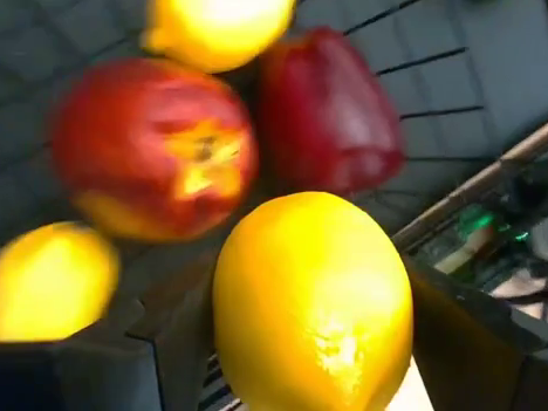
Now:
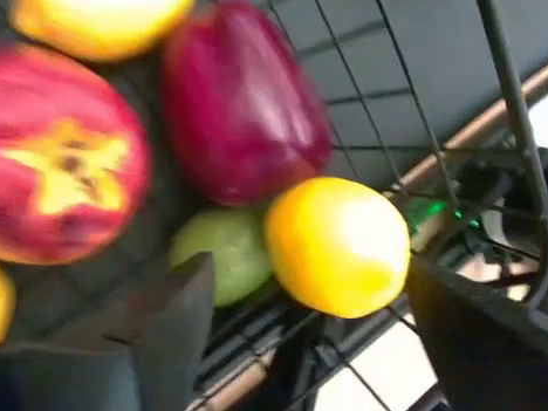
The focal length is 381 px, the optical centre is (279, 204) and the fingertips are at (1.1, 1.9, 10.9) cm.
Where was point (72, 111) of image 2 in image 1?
[210, 114]
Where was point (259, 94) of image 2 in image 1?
[346, 107]
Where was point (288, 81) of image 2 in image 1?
[371, 97]
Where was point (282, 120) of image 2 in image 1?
[366, 130]
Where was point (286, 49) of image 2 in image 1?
[368, 69]
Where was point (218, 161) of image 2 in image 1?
[309, 162]
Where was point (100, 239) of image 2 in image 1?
[218, 220]
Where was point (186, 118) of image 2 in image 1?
[282, 126]
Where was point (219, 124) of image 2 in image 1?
[311, 132]
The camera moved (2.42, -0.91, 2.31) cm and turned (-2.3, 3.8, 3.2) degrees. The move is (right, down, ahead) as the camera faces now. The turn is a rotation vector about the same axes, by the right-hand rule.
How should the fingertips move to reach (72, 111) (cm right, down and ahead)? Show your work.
In image 1: (210, 114)
Lens distortion: small
With the camera's turn undone = (210, 114) rotated by (2.3, -3.8, -3.2) degrees = (177, 101)
Parallax in x = 177 − 72 = 105 px
Pixels from centre = 177 − 279 = -102 px
Depth = (focal length × move right − pixels from centre × move ahead) / parallax = (381 × 2.42 − (-102) × 2.31) / 105 = (922.02 − (-235.62)) / 105 = 1157.64 / 105 = 11.0 cm
Right of the camera = (x − centre x) × depth / focal length = (72 − 279) × 11.0 / 381 = -6.0 cm
Down from the camera = (y − centre y) × depth / focal length = (111 − 204) × 11.0 / 381 = -2.7 cm
Offset = (right, down, depth) − fingertips = (-6.0, -2.7, 11.0) − (1.1, 1.9, 10.9) = (-7.1, -4.6, 0.1) cm
Would closing now pinch that exact spot? no
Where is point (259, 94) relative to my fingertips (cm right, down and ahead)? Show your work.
In image 1: (346, 107)
Lens distortion: small
With the camera's turn undone = (346, 107) rotated by (2.3, -3.8, -3.2) degrees = (315, 89)
Parallax in x = 315 − 259 = 56 px
Pixels from centre = 315 − 279 = 36 px
Depth = (focal length × move right − pixels from centre × move ahead) / parallax = (381 × 2.42 − 36 × 2.31) / 56 = (922.02 − 83.16) / 56 = 838.86 / 56 = 15.0 cm
Right of the camera = (x − centre x) × depth / focal length = (259 − 279) × 15.0 / 381 = -0.8 cm
Down from the camera = (y − centre y) × depth / focal length = (94 − 204) × 15.0 / 381 = -4.3 cm
Offset = (right, down, depth) − fingertips = (-0.8, -4.3, 15.0) − (1.1, 1.9, 10.9) = (-1.9, -6.2, 4.1) cm
Would closing now pinch that exact spot? no
